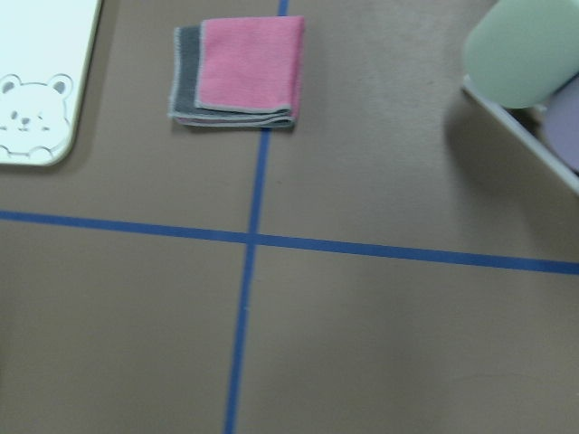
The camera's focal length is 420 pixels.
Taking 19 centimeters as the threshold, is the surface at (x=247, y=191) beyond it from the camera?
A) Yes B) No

A

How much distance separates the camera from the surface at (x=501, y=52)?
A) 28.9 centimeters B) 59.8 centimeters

A

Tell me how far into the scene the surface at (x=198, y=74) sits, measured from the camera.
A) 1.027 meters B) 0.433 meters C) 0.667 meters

B

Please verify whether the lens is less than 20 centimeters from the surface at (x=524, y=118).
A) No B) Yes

A

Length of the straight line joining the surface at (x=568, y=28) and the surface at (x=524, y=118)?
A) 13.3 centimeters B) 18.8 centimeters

A

